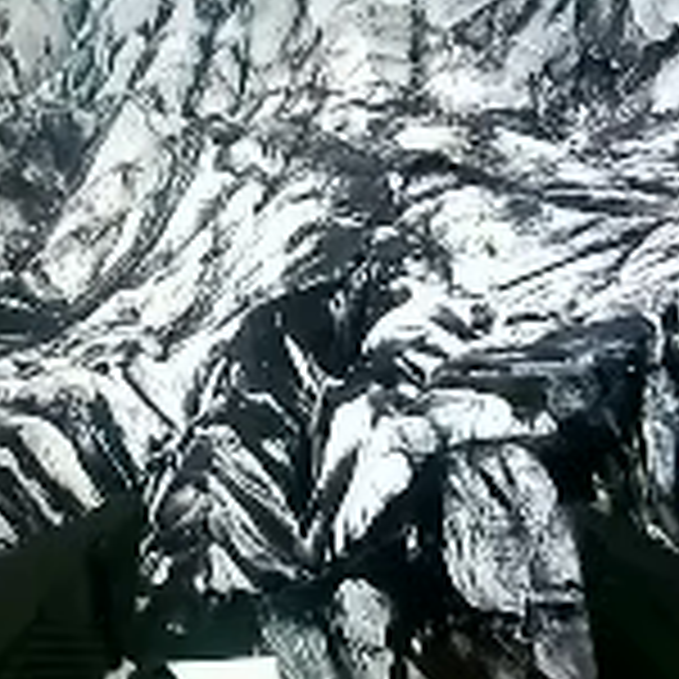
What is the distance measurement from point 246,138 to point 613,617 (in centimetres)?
44.4

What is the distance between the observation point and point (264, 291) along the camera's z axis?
539 millimetres

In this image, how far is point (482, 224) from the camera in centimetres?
52.3

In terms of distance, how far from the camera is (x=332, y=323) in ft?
1.735

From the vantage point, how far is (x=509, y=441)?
0.501 meters

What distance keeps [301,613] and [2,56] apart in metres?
0.351

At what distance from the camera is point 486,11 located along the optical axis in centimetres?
54.8

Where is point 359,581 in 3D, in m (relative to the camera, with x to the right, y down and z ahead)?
(0.010, 0.118, 0.501)

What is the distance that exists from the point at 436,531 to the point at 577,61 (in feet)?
0.810

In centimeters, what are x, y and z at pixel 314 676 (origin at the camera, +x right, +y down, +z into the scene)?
(-1.2, 16.3, 49.5)

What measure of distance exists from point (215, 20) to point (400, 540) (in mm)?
298

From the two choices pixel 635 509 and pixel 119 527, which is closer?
pixel 119 527

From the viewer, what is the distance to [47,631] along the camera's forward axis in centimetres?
12.7

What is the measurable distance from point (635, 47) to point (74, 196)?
0.303 metres

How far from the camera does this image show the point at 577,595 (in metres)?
0.481

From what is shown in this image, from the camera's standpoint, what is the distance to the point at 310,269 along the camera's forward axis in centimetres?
53.6

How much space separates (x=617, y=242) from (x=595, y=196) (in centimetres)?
2.6

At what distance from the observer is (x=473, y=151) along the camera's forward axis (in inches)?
20.96

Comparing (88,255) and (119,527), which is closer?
(119,527)

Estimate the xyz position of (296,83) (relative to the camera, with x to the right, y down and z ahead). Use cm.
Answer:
(-2.3, -13.5, 55.8)

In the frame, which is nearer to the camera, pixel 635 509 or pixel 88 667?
pixel 88 667
